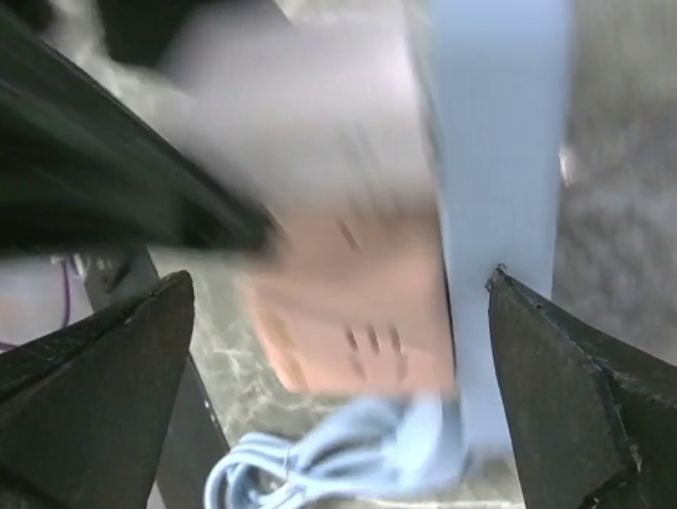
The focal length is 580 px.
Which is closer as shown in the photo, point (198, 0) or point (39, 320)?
point (198, 0)

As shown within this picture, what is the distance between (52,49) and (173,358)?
7.1 centimetres

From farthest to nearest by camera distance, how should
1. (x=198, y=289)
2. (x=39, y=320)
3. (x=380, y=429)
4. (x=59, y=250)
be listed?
(x=39, y=320) > (x=198, y=289) > (x=380, y=429) > (x=59, y=250)

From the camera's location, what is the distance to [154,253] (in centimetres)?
14.0

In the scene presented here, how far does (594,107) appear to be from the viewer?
206 millimetres

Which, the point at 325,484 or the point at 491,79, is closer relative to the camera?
the point at 491,79

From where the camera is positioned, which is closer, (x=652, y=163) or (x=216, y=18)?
(x=216, y=18)

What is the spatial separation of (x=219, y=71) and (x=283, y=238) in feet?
0.136

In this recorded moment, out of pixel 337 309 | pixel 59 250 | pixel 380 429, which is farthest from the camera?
pixel 380 429

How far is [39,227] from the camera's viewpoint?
0.134m

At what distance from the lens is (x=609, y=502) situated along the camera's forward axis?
0.249 feet

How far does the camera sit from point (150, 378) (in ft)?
0.403

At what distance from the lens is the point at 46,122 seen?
107mm

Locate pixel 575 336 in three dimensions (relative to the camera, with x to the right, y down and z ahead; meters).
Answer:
(0.040, 0.014, 0.097)

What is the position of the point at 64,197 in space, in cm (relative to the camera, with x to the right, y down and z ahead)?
(-5.9, -1.2, 12.7)

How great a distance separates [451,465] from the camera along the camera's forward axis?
10.02 inches

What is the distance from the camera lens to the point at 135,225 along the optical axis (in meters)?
0.132

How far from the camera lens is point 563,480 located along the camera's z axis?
9.3cm

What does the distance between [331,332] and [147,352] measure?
5.7 cm

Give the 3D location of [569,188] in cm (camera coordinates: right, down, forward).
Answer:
(8.8, -2.5, 21.7)

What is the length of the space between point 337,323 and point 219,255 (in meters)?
0.042

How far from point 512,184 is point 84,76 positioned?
3.50 inches

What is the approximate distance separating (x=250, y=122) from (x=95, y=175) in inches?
1.33
